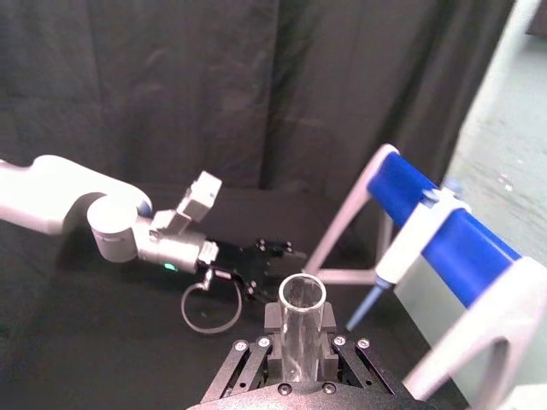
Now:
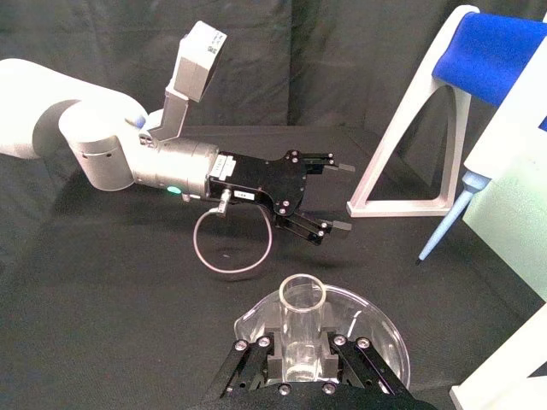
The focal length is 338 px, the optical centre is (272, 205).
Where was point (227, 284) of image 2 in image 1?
[205, 339]
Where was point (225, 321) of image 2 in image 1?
[204, 369]
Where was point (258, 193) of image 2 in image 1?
[233, 274]
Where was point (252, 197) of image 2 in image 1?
[229, 276]
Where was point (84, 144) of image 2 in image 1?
[106, 234]
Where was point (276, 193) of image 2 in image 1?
[247, 275]
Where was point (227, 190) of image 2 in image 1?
[210, 271]
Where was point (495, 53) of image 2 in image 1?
[402, 190]
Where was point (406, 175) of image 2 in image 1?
[353, 244]
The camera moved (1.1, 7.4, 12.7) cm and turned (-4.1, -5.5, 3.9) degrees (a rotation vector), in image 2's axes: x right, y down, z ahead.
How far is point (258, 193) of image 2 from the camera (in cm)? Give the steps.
Same point in image 1: (233, 274)
Lens distortion: small
With the camera's turn undone = (233, 274) rotated by (4.1, 5.5, -3.9) degrees = (270, 250)
Parallax in y = 250 − 193 = 57 px
Pixels from centre = 250 − 205 = 45 px
Depth = (focal length × move down − pixels from centre × move ahead) / parallax = (338 × 7.4 − 45 × 12.7) / 57 = (2501.2 − 571.5) / 57 = 1929.7 / 57 = 33.9 cm
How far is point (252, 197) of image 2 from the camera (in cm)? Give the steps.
Same point in image 1: (229, 276)
Lens distortion: small
With the camera's turn undone = (229, 276) rotated by (4.1, 5.5, -3.9) degrees = (266, 252)
Parallax in y = 252 − 197 = 55 px
Pixels from centre = 252 − 205 = 47 px
Depth = (focal length × move down − pixels from centre × move ahead) / parallax = (338 × 7.4 − 47 × 12.7) / 55 = (2501.2 − 596.9) / 55 = 1904.3 / 55 = 34.6 cm
